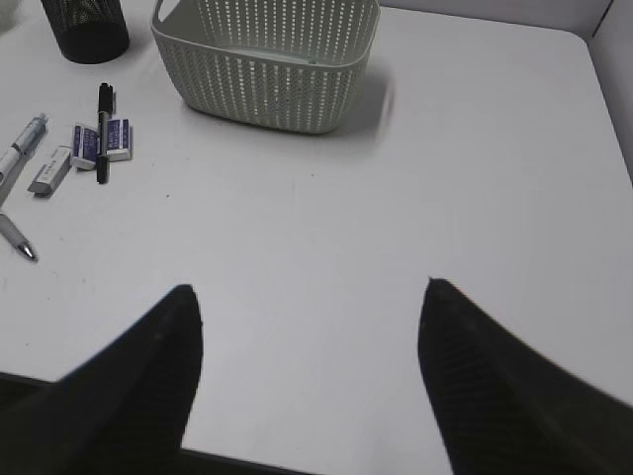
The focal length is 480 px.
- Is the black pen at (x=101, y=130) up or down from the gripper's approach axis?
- down
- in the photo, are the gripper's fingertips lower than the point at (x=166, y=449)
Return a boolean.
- false
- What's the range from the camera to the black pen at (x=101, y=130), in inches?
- 18.6 inches
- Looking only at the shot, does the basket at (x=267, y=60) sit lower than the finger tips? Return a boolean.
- false
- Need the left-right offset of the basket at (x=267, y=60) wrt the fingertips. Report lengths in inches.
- left by 1.3 inches
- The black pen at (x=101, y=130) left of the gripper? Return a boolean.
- true
